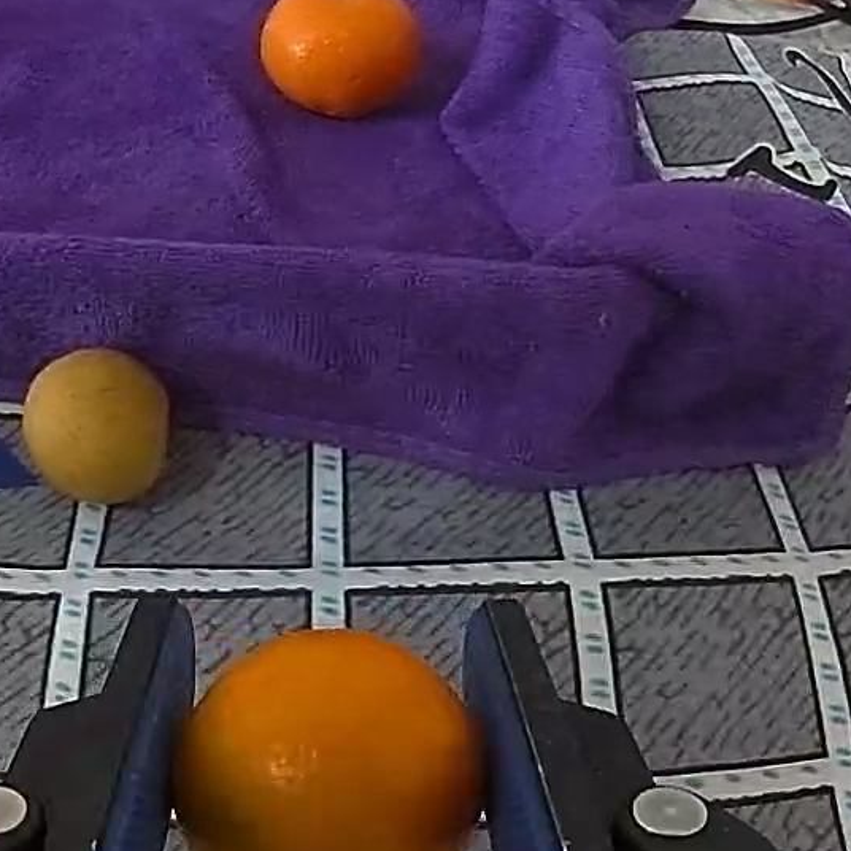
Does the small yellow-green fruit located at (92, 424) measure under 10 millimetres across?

No.

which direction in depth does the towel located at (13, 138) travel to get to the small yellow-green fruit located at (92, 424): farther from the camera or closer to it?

Closer.

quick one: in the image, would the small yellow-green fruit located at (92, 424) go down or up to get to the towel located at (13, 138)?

Up.

